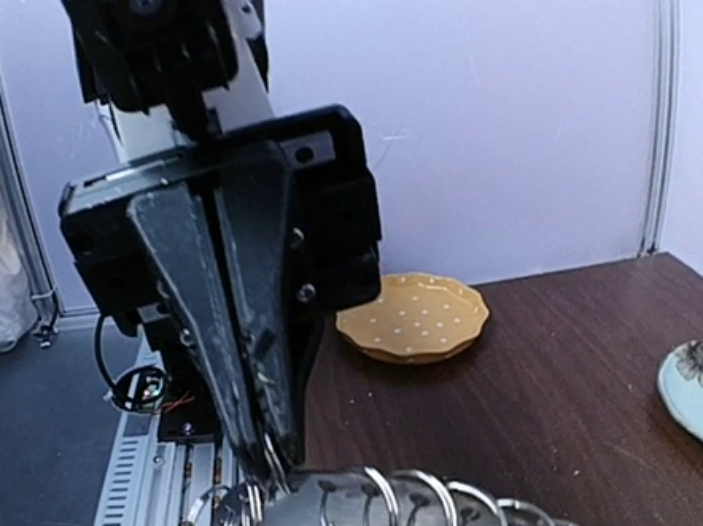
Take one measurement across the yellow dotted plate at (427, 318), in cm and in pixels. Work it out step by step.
Actual size: about 18.6 cm
Opposite edges: (337, 318), (485, 318)
Apparent size = 485 - 337 = 148 px
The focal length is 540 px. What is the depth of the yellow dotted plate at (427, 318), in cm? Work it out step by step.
Distance from the camera = focal length * actual size / apparent size = 540 * 18.6 / 148 = 67.9 cm
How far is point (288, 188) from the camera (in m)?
0.14
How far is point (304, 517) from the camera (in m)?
0.11
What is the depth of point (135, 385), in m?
0.62
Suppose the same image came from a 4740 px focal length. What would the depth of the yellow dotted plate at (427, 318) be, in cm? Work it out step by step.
Distance from the camera = focal length * actual size / apparent size = 4740 * 18.6 / 148 = 595.7 cm
